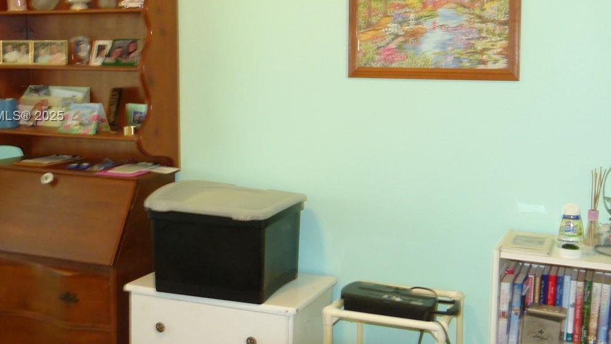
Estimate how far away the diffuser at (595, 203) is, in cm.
218.0
